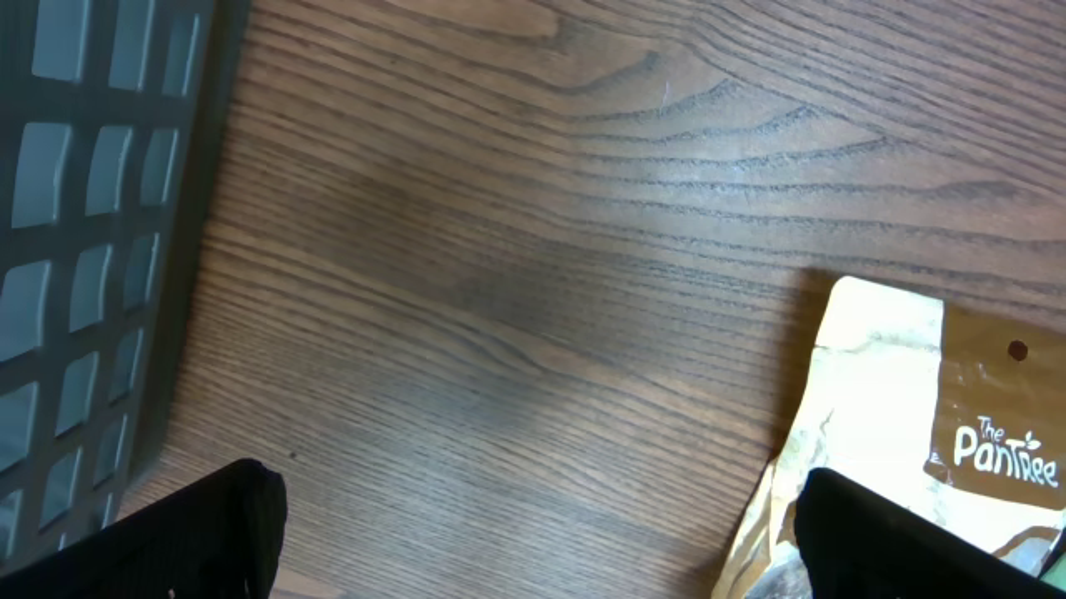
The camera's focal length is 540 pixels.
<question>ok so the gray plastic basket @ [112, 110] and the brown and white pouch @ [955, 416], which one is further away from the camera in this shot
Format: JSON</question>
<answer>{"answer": "brown and white pouch"}</answer>
